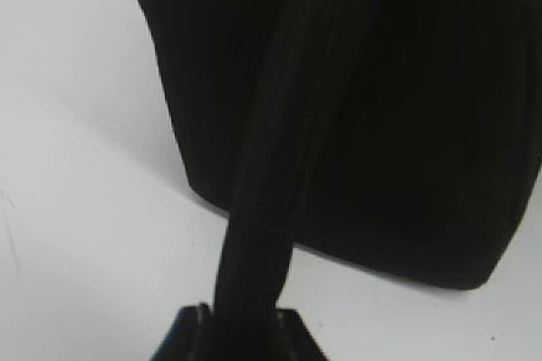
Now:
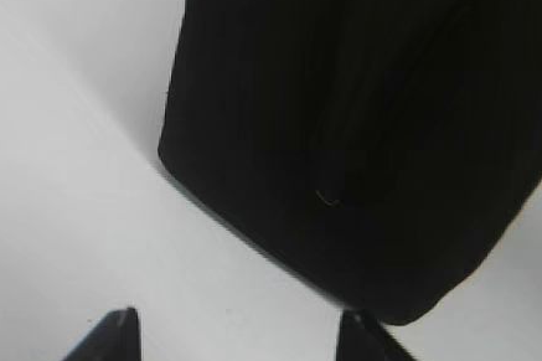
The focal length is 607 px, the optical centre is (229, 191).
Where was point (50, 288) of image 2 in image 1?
[135, 345]
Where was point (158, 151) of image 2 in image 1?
[189, 184]
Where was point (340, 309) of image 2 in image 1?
[417, 280]
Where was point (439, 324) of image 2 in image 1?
[525, 263]
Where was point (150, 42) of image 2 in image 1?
[157, 88]
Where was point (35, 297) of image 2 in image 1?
[125, 357]
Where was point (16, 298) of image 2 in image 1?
out of view
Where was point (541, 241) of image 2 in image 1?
out of view
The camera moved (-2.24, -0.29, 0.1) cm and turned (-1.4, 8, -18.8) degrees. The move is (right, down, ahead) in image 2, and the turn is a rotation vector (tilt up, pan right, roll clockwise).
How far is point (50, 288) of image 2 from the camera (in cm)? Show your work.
In image 1: (135, 345)
Lens distortion: small
Without the rotation = (135, 345) rotated by (1.4, -8, 18.8) degrees = (4, 281)
Disparity in x = 4 - 50 = -46 px
Pixels from centre = 4 - 229 = -225 px
Depth = (focal length × move right - pixels from centre × move ahead) / disparity = (607 × (-2.24) - (-225) × 0.1) / (-46) = (-1359.68 - (-22.5)) / (-46) = -1337.18 / (-46) = 29.1 cm
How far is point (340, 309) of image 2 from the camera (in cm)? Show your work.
In image 1: (417, 280)
Lens distortion: small
Without the rotation = (417, 280) rotated by (1.4, -8, 18.8) degrees = (294, 303)
Disparity in x = 294 - 340 = -46 px
Pixels from centre = 294 - 229 = 65 px
Depth = (focal length × move right - pixels from centre × move ahead) / disparity = (607 × (-2.24) - 65 × 0.1) / (-46) = (-1359.68 - 6.5) / (-46) = -1366.18 / (-46) = 29.7 cm
